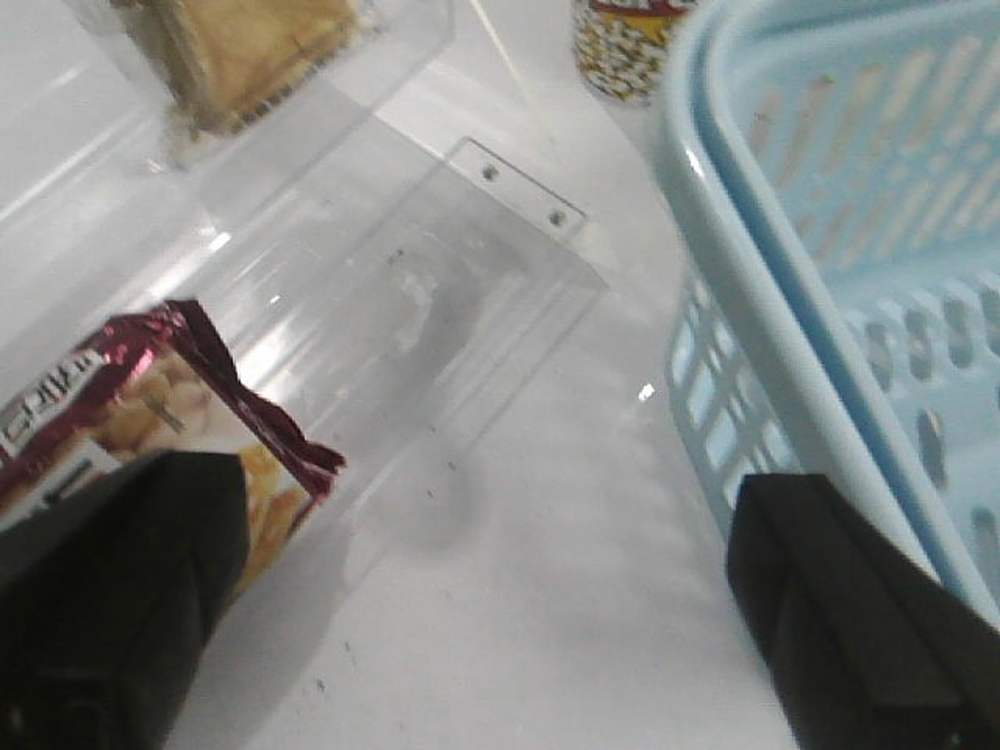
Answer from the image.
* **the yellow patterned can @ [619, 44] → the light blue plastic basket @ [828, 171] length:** 165 mm
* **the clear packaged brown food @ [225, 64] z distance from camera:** 275 mm
